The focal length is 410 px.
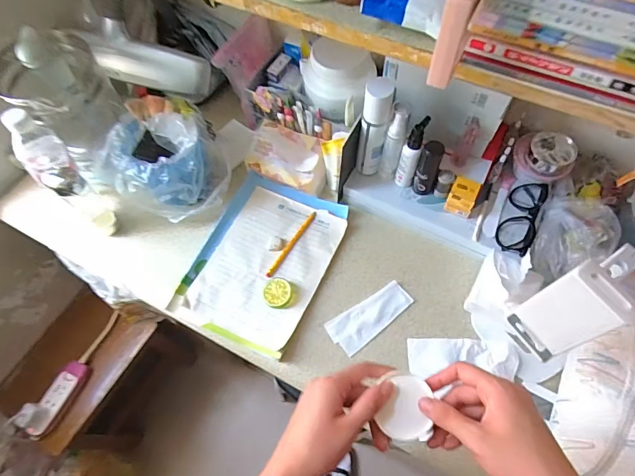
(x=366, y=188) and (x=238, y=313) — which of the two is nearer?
(x=238, y=313)

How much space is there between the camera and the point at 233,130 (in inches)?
31.13

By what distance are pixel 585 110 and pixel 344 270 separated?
0.402 metres

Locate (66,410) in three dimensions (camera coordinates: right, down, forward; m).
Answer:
(-0.564, 0.389, 0.919)

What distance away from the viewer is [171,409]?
1254 mm

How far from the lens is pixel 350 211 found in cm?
72.7

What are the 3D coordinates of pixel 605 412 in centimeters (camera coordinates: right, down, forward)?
(33.3, 20.1, 47.2)

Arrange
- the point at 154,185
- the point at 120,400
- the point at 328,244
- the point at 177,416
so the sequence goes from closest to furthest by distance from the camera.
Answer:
the point at 154,185
the point at 328,244
the point at 120,400
the point at 177,416

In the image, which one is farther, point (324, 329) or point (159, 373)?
point (159, 373)

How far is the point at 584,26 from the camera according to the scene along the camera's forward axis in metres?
0.334

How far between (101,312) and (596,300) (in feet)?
3.590

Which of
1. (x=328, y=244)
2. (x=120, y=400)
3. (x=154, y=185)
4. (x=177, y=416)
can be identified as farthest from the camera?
(x=177, y=416)

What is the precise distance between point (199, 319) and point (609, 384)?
567 millimetres

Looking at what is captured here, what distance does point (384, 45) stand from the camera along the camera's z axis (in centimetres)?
45.1

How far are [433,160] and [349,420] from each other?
16.32 inches

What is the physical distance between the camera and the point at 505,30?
1.207 ft

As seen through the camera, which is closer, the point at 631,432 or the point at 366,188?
the point at 631,432

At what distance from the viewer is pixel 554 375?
1.926 feet

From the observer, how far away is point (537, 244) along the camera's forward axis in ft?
2.102

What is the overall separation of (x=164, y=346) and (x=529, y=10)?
119.9 cm

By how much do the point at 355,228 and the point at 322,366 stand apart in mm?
239

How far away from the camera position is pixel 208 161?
68.1 centimetres

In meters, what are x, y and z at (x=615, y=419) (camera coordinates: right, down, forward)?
(0.335, 0.205, 0.460)
